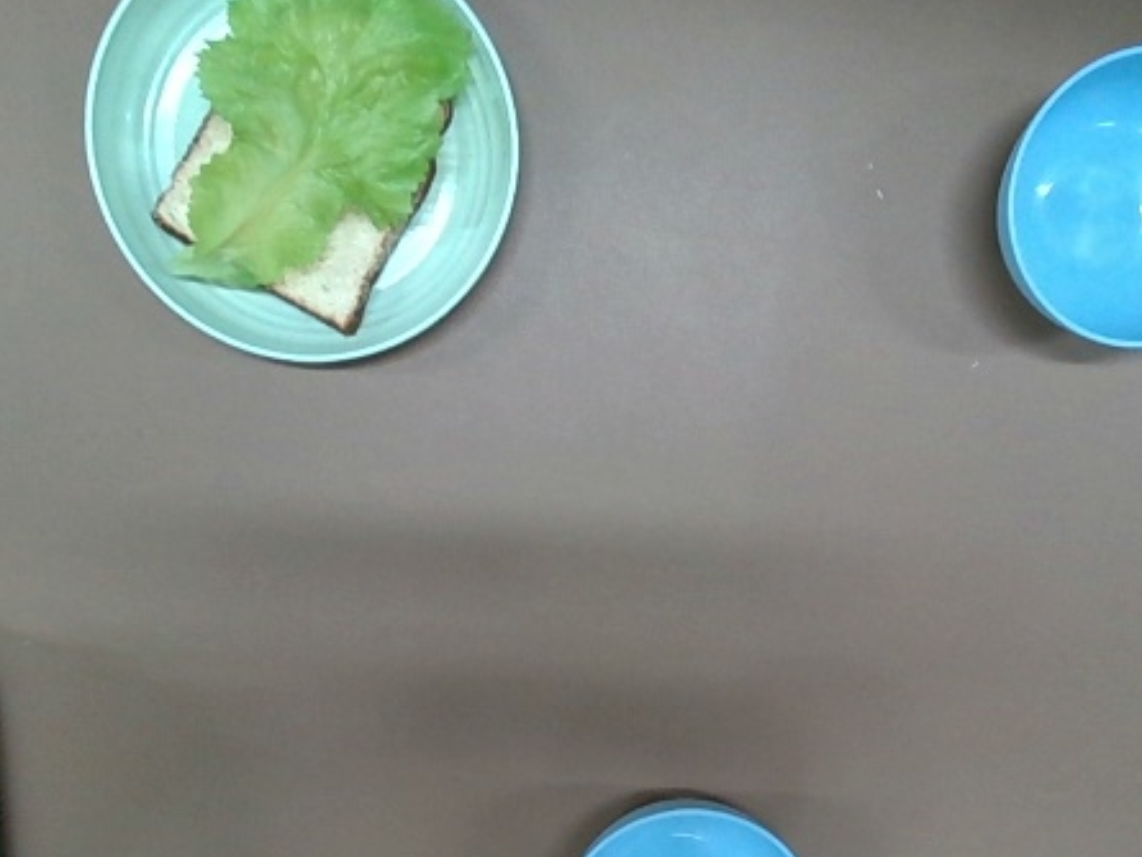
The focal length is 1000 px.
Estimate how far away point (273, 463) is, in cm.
51.3
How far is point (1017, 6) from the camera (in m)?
0.49
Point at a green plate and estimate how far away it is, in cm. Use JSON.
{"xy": [144, 103], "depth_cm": 47.1}
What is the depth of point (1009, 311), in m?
0.51
